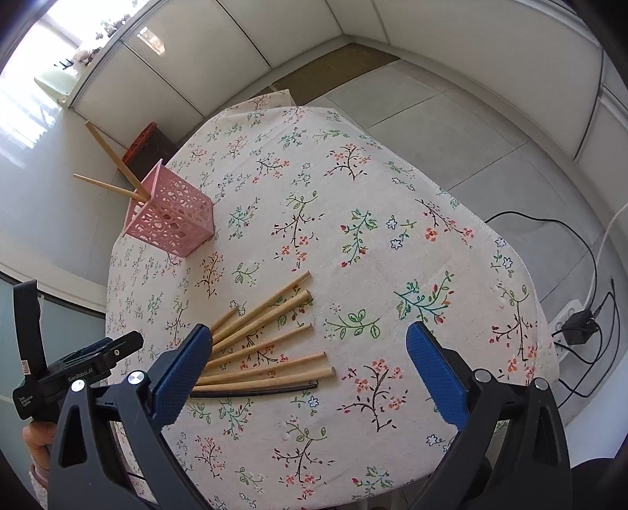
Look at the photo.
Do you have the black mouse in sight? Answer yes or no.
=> no
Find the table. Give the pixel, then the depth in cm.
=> (393,196), 19.9 cm
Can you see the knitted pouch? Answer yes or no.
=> no
